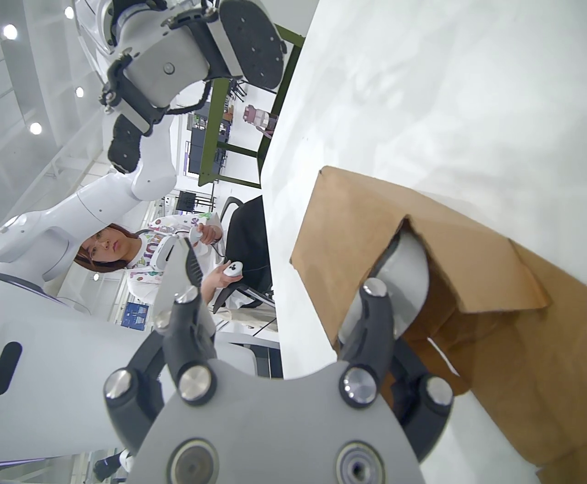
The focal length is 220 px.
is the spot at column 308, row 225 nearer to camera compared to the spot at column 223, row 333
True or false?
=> true
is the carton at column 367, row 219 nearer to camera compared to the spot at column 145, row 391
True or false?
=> false
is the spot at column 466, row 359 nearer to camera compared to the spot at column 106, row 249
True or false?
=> true
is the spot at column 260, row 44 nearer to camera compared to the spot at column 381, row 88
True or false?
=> true
